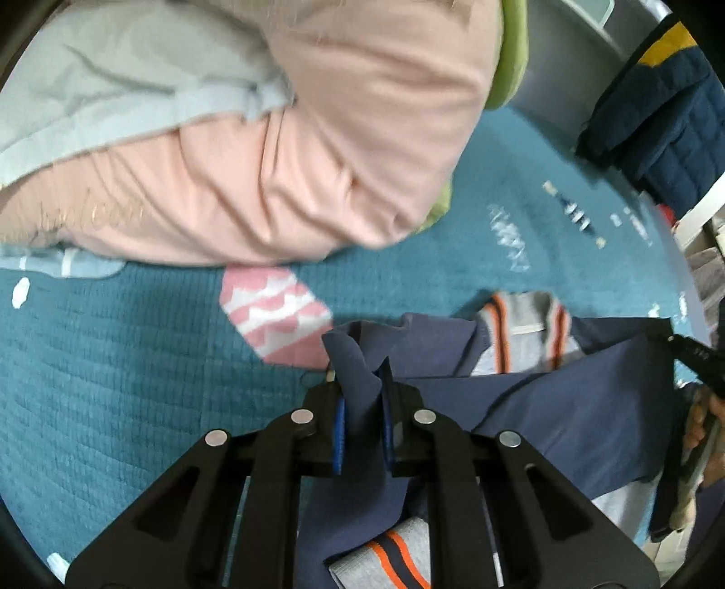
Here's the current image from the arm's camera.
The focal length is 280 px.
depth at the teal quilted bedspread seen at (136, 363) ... 0.149m
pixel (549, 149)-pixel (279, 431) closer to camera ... pixel (279, 431)
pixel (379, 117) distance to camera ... 0.119m
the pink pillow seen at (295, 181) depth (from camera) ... 0.136m
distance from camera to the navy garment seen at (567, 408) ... 0.198m
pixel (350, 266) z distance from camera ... 0.228m
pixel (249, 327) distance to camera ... 0.184m
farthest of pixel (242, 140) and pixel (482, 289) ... pixel (482, 289)
